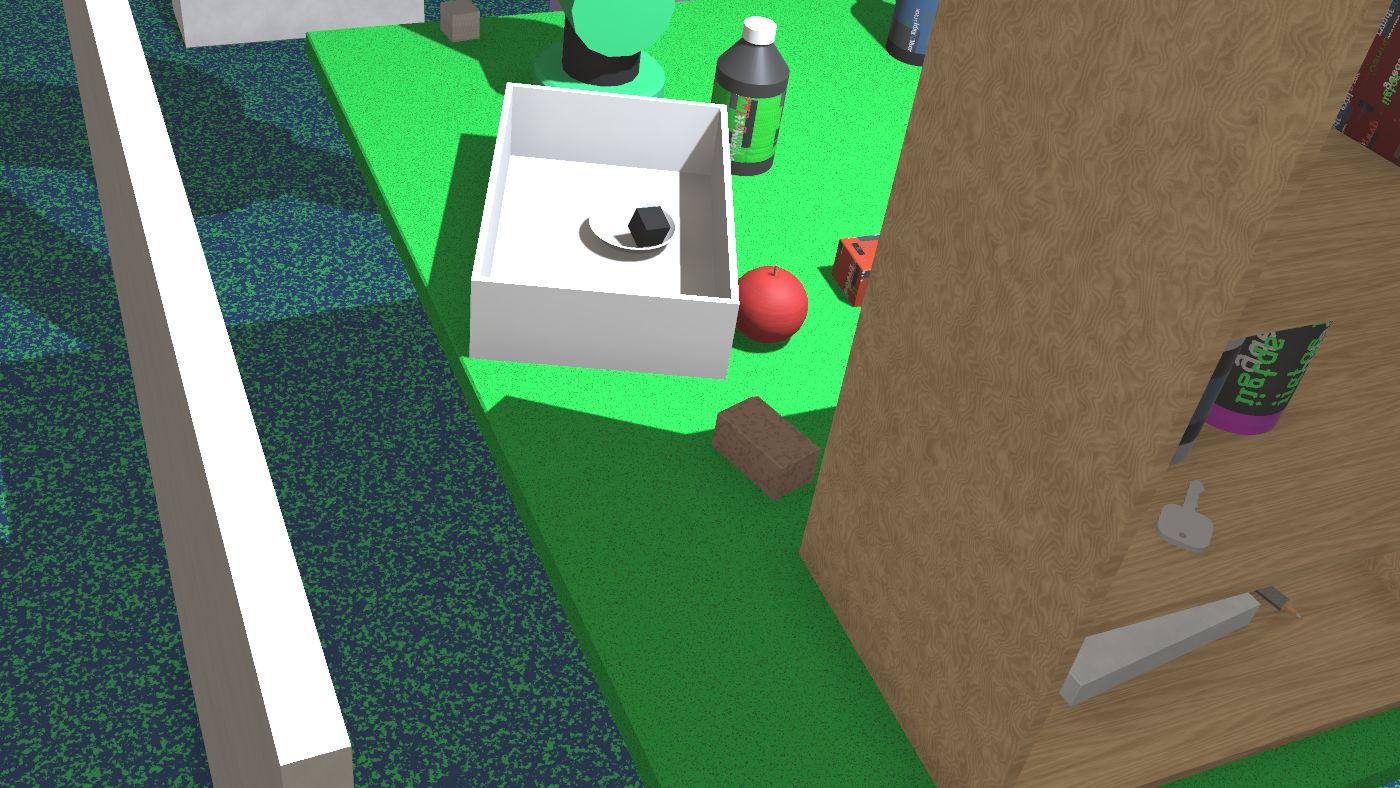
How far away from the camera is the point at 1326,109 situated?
0.48m

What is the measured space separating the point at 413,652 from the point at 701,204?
1016 mm

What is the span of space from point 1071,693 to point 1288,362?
248 mm

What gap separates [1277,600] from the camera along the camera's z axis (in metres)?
0.95

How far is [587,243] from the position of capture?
119.6 centimetres

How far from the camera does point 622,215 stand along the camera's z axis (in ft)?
4.01

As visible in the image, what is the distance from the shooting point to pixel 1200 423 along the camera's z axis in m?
0.76

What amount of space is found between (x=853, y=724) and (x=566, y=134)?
0.65 meters

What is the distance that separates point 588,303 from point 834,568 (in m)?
0.28

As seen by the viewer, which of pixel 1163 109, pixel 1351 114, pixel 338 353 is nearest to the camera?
pixel 1163 109

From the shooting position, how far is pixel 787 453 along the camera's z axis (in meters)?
0.98

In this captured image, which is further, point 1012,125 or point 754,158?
point 754,158

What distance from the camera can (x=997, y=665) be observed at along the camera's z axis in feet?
2.43

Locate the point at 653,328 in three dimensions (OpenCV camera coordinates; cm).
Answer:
(-3.5, -5.0, 105.1)

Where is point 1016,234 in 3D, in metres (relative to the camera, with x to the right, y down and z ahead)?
(0.151, -0.076, 0.661)

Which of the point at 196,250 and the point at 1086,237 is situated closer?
the point at 196,250

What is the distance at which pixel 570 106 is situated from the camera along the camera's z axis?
1255 millimetres

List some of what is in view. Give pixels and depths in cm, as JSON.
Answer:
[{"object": "bottle", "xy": [752, 96], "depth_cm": 126.1}, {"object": "bowl", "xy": [617, 221], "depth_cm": 122.0}]
